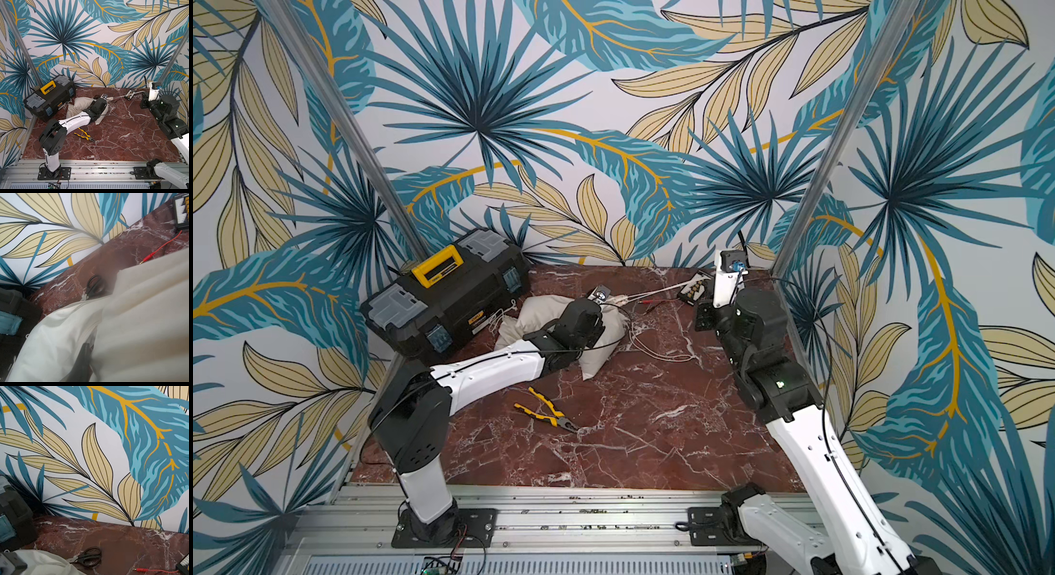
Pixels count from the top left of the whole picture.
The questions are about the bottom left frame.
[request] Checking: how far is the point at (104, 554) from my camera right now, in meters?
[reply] 0.607m
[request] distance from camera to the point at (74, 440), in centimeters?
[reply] 62.0cm
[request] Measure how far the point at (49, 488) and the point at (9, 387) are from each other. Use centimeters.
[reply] 29.9cm
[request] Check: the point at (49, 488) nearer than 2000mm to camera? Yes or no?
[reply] yes
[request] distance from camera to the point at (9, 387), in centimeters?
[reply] 62.4cm
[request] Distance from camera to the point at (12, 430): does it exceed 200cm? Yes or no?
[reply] no
